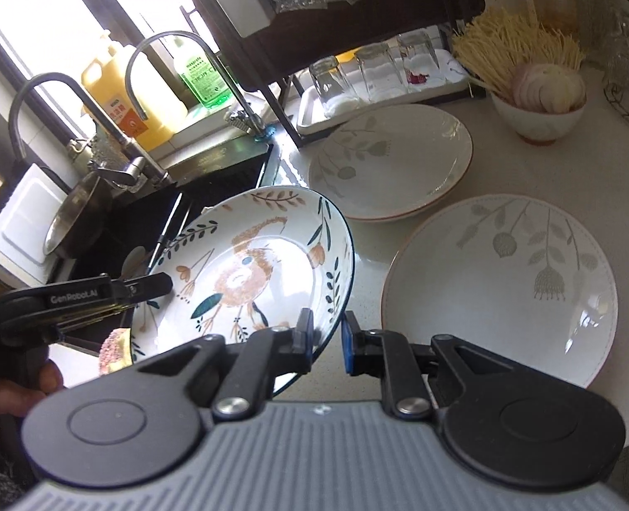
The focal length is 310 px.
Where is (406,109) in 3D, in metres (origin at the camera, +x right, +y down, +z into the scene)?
(0.112, -0.179, 0.335)

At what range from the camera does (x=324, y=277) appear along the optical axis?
6.81 inches

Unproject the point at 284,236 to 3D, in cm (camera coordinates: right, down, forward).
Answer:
(-2.1, -1.3, 20.9)

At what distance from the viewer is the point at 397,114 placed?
342 mm

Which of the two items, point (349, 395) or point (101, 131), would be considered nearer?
point (349, 395)

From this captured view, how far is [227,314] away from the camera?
0.194 meters

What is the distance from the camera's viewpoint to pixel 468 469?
0.037 m

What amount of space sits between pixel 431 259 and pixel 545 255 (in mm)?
100

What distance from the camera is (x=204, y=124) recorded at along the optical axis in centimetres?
62.2

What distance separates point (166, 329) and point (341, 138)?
296 millimetres

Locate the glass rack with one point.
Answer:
(383,92)

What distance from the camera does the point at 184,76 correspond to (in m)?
0.536

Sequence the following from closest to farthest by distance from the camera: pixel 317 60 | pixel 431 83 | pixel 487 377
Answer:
pixel 487 377, pixel 431 83, pixel 317 60

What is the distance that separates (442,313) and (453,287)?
2.4 centimetres

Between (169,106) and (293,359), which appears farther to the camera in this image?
(169,106)

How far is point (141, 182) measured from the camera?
0.652 m

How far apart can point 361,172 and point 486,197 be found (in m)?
0.161

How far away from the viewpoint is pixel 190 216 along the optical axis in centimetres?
59.3
